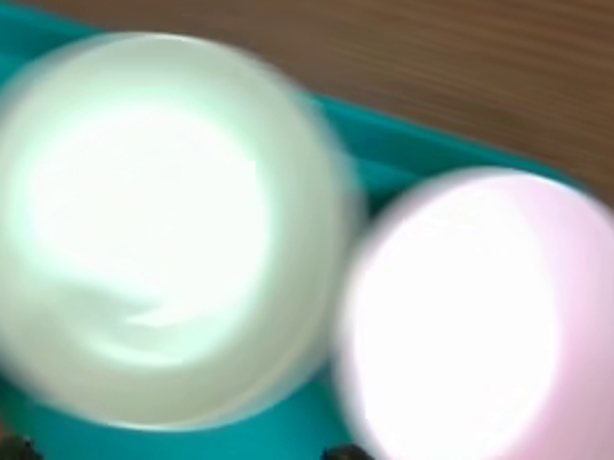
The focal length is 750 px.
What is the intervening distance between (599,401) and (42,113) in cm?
21.4

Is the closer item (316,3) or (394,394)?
(394,394)

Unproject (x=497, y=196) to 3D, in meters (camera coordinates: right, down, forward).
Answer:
(0.062, -0.011, 0.263)

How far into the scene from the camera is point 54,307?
21.7cm

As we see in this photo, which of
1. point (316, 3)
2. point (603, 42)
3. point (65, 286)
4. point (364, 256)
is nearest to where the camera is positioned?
point (65, 286)

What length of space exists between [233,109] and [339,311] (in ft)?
0.233

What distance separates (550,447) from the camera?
286mm

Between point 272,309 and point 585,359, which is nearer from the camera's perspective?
point 272,309

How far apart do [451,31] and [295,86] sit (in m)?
0.076

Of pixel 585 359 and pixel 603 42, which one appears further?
pixel 603 42

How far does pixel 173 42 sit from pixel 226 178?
45 mm

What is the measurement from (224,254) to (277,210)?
0.072 feet

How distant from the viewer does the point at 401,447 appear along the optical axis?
0.905ft

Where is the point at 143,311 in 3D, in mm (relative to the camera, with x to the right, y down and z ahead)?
(-52, 26, 232)

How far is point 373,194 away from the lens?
0.298 metres

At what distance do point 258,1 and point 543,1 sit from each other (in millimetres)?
131

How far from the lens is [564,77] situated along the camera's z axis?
34.3cm

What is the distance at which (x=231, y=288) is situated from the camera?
0.245 m

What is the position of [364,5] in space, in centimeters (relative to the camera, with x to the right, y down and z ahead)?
(2.2, -9.2, 31.1)

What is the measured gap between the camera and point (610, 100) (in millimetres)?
350

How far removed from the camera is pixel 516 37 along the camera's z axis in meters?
0.335

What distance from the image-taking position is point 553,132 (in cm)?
33.7

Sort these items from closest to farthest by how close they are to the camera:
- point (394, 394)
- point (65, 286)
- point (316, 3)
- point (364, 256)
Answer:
point (65, 286) → point (364, 256) → point (394, 394) → point (316, 3)
